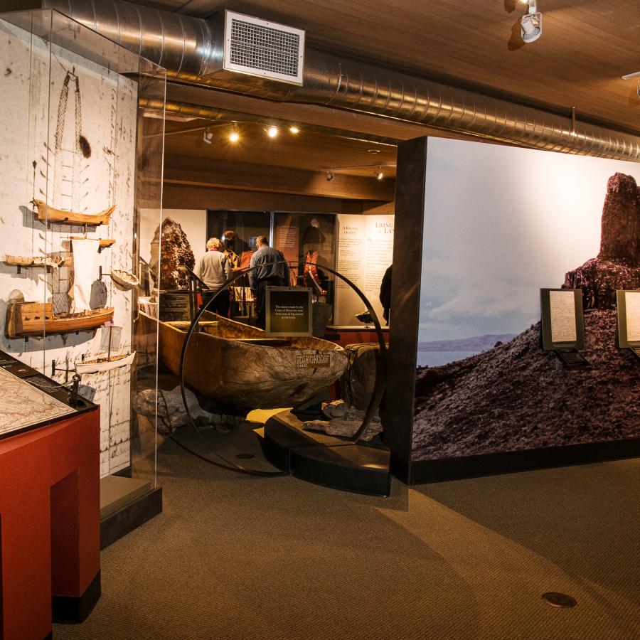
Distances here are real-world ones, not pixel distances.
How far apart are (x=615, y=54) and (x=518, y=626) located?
429 cm

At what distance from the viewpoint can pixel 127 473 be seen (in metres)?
3.27

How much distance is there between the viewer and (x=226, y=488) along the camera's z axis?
3840 mm

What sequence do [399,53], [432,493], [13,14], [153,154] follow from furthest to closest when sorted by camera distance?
[399,53], [432,493], [153,154], [13,14]

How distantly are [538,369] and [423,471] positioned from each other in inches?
43.5

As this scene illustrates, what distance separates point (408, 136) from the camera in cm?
735

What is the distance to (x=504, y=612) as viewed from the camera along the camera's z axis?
8.36ft

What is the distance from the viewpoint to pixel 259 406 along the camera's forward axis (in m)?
4.52

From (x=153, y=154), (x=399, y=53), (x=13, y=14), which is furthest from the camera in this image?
(x=399, y=53)

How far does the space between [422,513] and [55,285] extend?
2277 mm

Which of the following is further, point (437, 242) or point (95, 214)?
point (437, 242)

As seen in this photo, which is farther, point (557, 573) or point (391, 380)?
point (391, 380)

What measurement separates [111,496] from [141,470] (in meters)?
0.25

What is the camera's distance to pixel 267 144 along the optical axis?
326 inches

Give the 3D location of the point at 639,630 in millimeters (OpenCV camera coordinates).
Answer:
(1241, 1205, 2459)

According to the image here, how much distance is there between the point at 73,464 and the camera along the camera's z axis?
2.28m

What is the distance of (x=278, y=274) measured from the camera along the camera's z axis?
7766 mm

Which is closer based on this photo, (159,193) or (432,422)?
(159,193)

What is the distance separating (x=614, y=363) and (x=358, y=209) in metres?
7.54

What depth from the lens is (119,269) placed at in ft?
10.2

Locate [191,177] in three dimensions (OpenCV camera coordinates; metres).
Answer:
(-1.82, -2.03, 9.00)

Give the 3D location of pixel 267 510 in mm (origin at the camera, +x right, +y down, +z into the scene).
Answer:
(-289, 1057, 3508)

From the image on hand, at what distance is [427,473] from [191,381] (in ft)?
6.25
